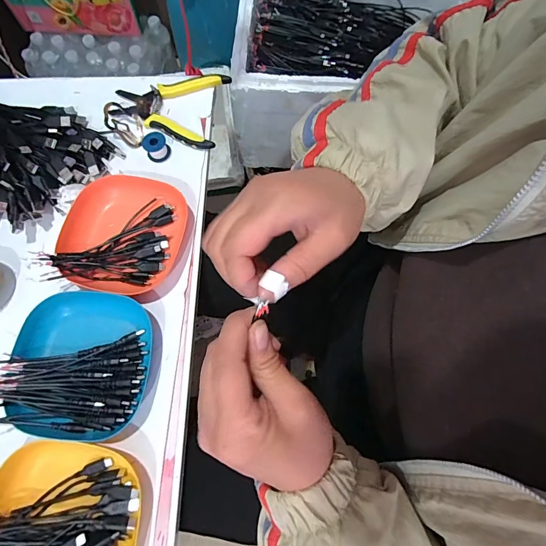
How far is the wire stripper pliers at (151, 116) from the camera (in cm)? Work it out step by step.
Edges: (105, 123), (230, 77)
Actual span across the view ≈ 18.4 cm
Apparent span = √((230 − 105)² + (123 − 77)²) = 133 px
Focal length ≈ 370 px
Distance = focal length × actual span ÷ apparent span = 370 × 18.4 ÷ 133 = 51.2 cm
